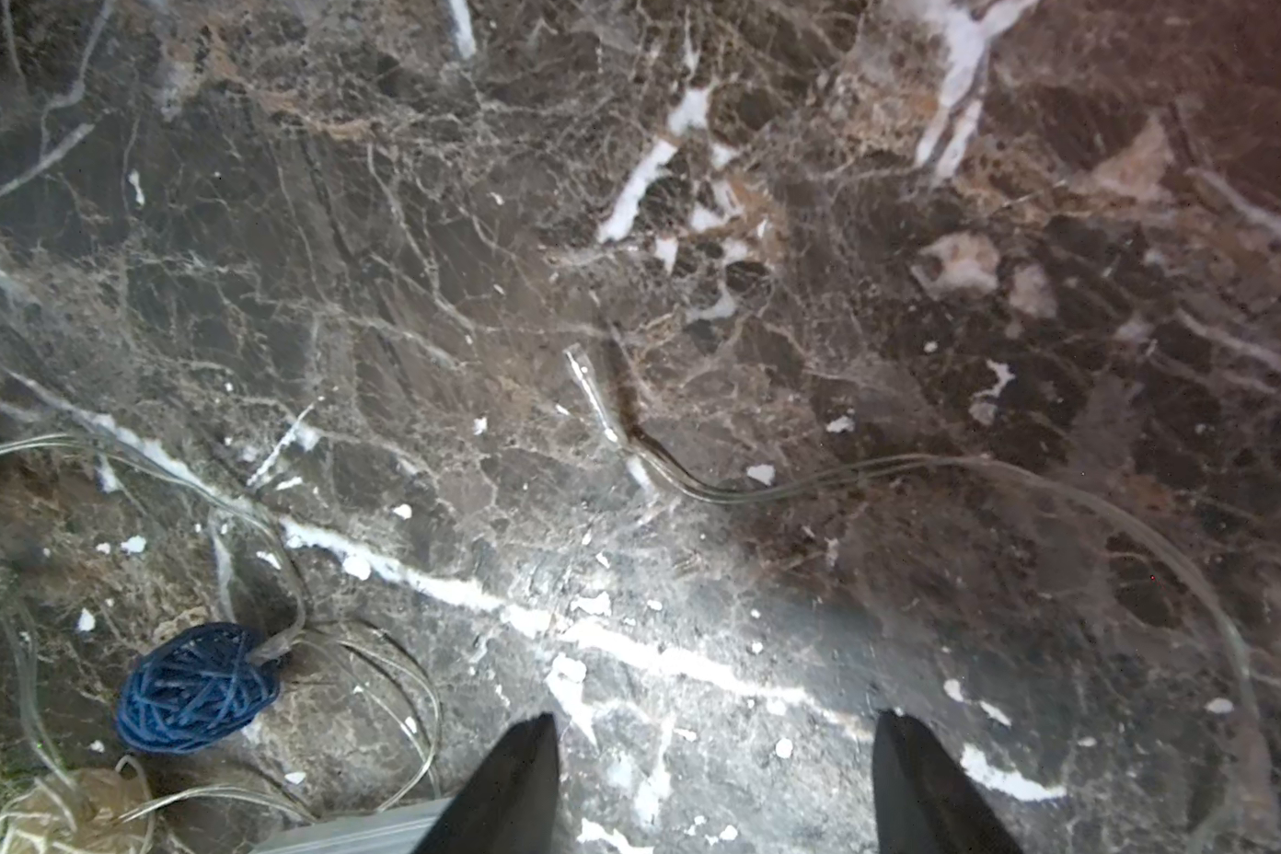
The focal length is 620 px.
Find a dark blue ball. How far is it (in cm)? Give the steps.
Position in the image: (196, 692)
Endpoints: (164, 643), (223, 738)
Span in pixels = sqrt((223 - 164)**2 + (738 - 643)**2) = 112 px
True span ~ 2.7 cm
Depth = focal length * true span / span in pixels = 620 * 2.7 / 112 = 14.9 cm
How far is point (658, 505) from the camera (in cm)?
14.6
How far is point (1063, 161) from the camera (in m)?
0.124
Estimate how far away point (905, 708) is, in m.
0.136
